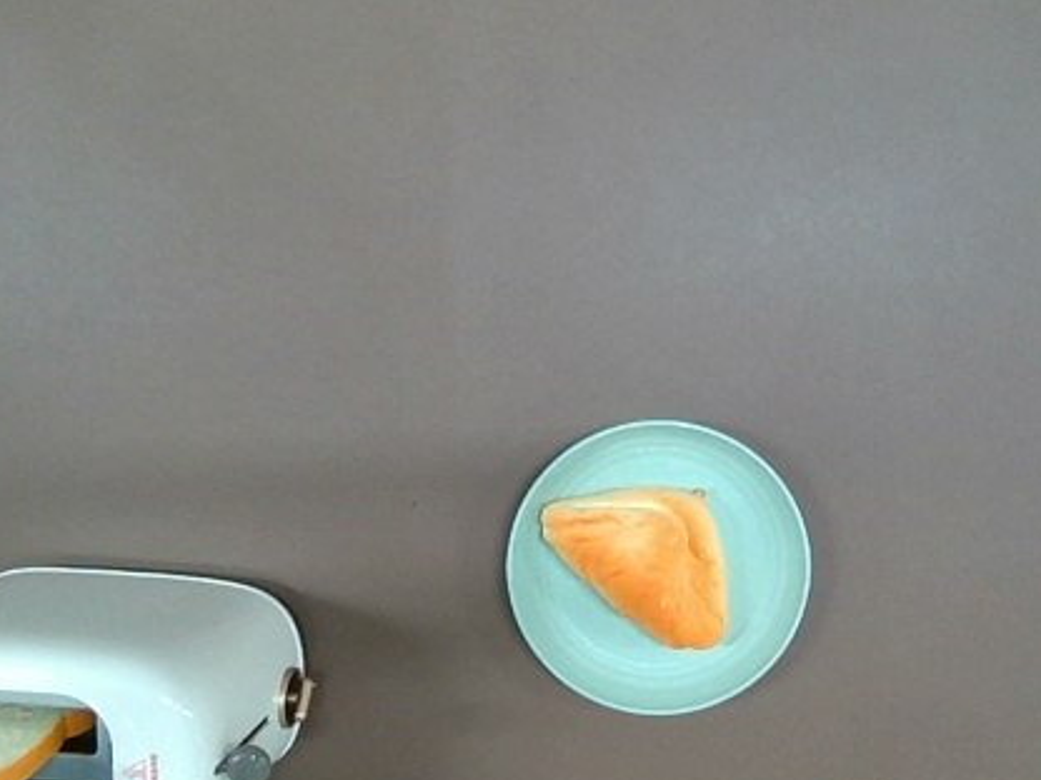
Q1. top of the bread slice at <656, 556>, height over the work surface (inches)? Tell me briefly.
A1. Its top is 1.7 inches up.

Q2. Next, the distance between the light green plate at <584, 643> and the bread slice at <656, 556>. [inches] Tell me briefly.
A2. It's about 3.5 inches.

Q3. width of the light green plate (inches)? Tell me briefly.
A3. Best guess: 7.9 inches.

